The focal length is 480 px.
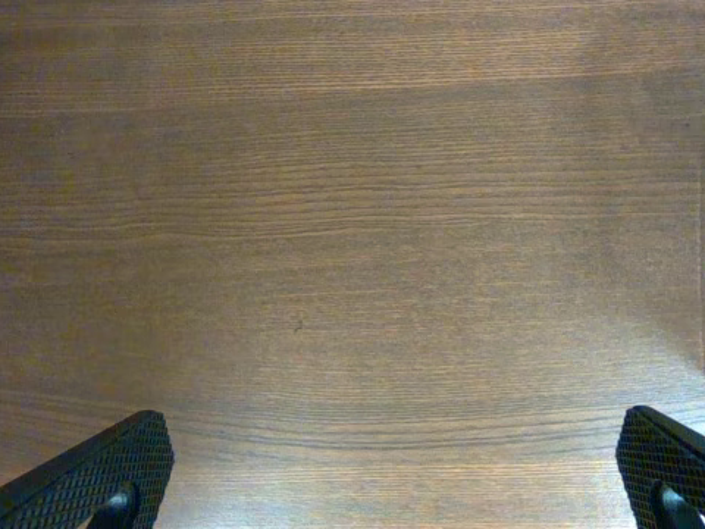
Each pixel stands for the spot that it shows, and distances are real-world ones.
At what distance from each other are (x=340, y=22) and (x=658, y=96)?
0.239 meters

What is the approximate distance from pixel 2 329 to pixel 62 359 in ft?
0.180

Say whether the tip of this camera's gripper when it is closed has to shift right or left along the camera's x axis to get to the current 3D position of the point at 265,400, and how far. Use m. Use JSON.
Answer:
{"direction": "left", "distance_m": 0.073}

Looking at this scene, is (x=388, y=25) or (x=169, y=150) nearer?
(x=388, y=25)

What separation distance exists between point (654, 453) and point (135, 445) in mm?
92

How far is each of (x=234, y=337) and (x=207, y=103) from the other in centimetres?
17.9

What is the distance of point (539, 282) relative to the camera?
0.334m

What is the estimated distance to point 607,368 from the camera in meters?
0.326

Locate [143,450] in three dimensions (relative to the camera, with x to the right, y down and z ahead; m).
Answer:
(-0.038, 0.034, 0.090)

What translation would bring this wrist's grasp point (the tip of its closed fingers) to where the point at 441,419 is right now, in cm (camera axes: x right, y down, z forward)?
(5.7, 8.0, 25.0)

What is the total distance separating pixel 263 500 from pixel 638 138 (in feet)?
1.262

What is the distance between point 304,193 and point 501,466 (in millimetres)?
248

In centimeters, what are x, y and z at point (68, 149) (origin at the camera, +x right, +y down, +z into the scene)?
(-22.0, -9.0, 39.2)

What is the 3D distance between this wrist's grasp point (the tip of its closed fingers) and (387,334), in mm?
258

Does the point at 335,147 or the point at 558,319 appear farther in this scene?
the point at 335,147

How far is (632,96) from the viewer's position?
0.325 metres

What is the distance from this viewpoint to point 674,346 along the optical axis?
0.319 meters

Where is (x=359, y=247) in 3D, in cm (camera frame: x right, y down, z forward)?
(0.6, -1.2, 35.5)

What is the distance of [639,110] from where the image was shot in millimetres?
324

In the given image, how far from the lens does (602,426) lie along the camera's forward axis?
0.327 meters

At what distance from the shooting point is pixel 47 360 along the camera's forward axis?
1.291 ft

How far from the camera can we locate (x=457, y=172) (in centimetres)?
34.4

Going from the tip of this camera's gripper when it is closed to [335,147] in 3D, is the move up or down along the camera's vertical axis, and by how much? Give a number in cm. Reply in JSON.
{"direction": "up", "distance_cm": 12.1}

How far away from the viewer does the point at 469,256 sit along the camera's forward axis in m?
0.342

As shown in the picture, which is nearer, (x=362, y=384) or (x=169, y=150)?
(x=362, y=384)
